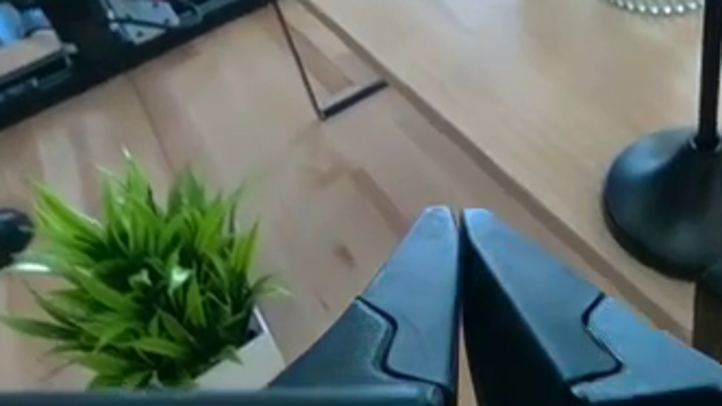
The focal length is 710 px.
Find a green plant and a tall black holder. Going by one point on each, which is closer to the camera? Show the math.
Green plant: pixel (148, 307), depth ≈ 30.3 cm
Tall black holder: pixel (703, 185), depth ≈ 22.8 cm
Compare the depths: 22.8 < 30.3
Closer: tall black holder
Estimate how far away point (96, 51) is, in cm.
69.9
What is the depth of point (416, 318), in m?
0.070
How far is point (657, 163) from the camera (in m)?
0.243
